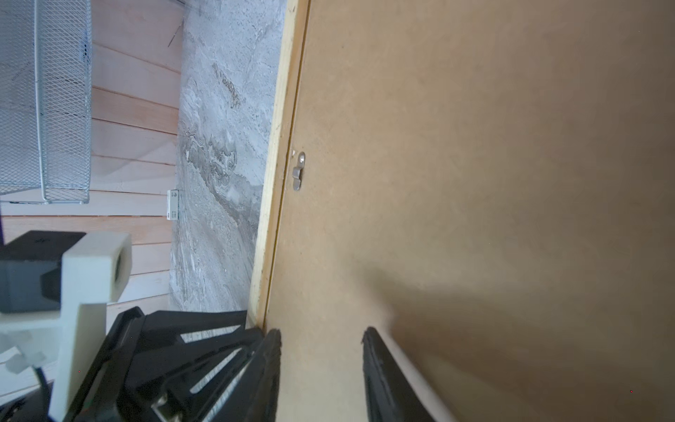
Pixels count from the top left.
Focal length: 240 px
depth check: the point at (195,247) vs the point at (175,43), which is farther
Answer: the point at (175,43)
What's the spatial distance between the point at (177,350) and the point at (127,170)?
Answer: 20.3 inches
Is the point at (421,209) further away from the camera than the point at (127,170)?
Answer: no
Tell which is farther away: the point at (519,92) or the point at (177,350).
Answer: the point at (177,350)
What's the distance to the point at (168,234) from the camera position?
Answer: 23.5 inches
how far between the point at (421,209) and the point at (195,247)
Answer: 14.7 inches
